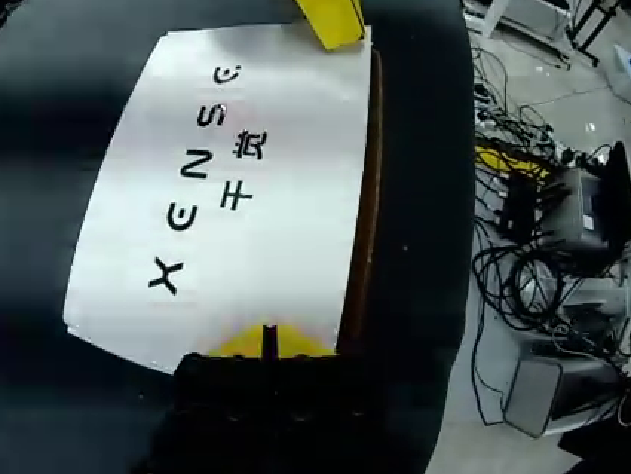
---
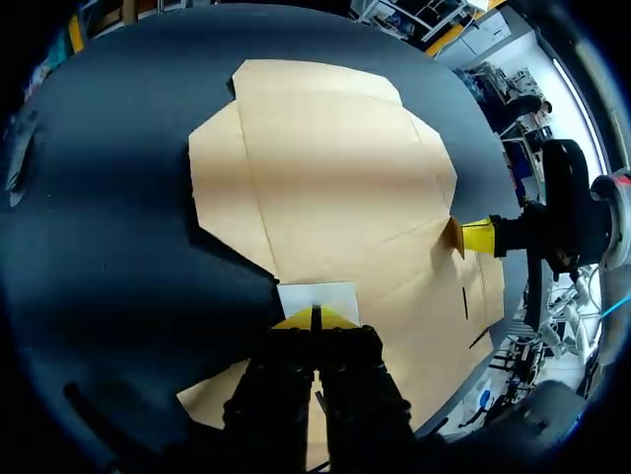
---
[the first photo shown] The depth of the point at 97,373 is 0.153 m.
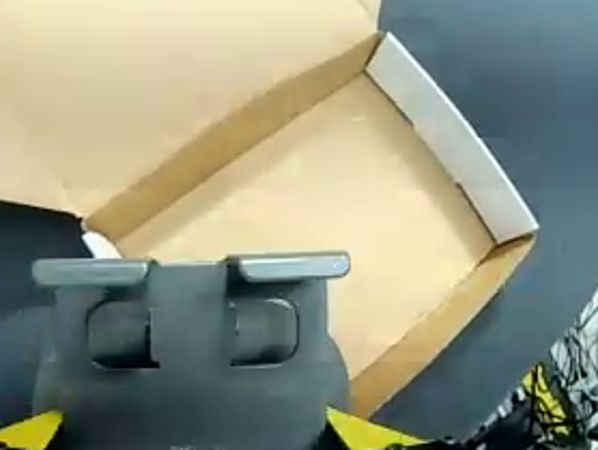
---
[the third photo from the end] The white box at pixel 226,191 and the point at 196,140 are 0.032 m apart.
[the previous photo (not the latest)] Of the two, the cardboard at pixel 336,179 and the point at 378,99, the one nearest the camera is the cardboard at pixel 336,179.
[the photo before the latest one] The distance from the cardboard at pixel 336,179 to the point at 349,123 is 0.059 m.
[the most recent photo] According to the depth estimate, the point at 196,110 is 0.199 m from the camera.
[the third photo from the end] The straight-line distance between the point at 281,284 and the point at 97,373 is 0.150 m.
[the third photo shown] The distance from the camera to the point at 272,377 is 0.089 m.
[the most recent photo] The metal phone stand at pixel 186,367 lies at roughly 0.085 m from the camera.
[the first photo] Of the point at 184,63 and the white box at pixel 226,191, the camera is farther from the point at 184,63.
